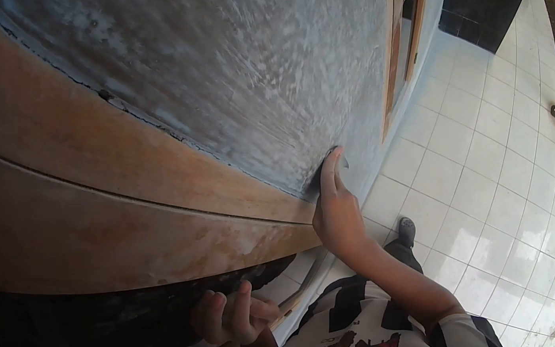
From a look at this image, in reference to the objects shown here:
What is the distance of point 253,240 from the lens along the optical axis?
294 millimetres

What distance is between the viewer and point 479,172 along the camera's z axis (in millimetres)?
1233

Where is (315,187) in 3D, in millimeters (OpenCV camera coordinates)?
(62, 24, 404)

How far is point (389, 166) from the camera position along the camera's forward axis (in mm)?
1492

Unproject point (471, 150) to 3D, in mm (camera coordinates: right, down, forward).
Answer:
(1321, -153, 1286)

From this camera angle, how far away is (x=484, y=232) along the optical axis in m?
1.135

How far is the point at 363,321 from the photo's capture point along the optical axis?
33.6 centimetres

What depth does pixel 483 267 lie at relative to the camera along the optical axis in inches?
42.31

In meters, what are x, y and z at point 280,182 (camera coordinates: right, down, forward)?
(0.003, 0.011, 0.291)

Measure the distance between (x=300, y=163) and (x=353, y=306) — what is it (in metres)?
0.313

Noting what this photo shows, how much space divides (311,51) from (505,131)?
197.0 cm

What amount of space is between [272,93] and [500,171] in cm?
183.8

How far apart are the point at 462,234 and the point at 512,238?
0.432 meters

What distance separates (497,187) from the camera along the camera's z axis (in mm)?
1157

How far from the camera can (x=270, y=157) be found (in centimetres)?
24.0

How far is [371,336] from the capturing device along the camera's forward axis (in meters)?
0.312

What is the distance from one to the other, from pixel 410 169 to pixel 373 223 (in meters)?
0.441

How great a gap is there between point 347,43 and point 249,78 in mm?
164
